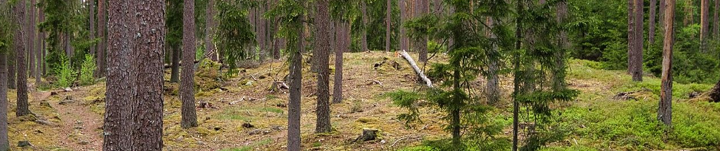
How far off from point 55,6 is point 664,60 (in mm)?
16947

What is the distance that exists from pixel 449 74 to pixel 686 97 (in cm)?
1123

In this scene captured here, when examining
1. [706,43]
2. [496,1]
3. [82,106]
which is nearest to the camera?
[496,1]

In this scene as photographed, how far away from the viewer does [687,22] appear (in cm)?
3900

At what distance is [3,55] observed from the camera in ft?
38.9

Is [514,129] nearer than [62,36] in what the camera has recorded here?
Yes

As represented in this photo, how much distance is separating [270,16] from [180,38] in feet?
47.7

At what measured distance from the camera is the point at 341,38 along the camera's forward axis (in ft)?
54.4

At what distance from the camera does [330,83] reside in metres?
21.4

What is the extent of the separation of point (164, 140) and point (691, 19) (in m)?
35.9

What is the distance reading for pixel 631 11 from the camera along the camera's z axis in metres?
22.6

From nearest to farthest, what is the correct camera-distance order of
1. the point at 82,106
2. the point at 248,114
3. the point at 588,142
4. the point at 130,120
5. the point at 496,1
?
the point at 130,120 → the point at 496,1 → the point at 588,142 → the point at 248,114 → the point at 82,106

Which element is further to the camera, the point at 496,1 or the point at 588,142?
the point at 588,142

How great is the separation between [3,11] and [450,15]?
9035 mm

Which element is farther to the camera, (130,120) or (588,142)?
(588,142)

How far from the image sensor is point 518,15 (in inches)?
384

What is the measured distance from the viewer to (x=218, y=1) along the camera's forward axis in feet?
28.7

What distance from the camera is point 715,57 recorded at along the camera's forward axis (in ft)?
79.9

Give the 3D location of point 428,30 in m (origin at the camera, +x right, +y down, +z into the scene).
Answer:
(1.12, -0.75, 9.68)

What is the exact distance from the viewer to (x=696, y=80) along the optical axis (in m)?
22.9

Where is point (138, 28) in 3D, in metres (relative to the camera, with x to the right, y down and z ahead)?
(-2.20, -0.47, 5.66)

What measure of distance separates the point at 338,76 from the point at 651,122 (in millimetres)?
8782

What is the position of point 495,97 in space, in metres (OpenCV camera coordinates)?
(3.67, 0.61, 15.96)
